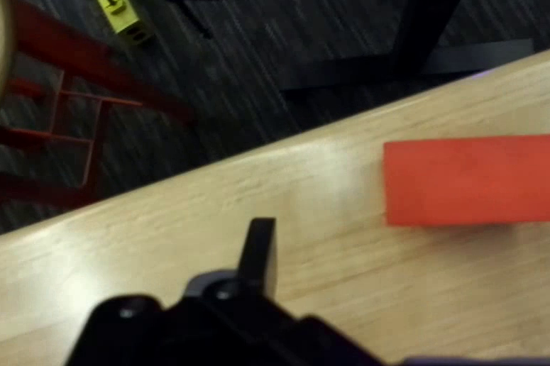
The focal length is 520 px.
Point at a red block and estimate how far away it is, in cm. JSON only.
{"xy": [477, 180], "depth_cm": 22.4}
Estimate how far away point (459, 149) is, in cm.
22.7
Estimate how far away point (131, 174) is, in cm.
133.9
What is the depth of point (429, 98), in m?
0.27
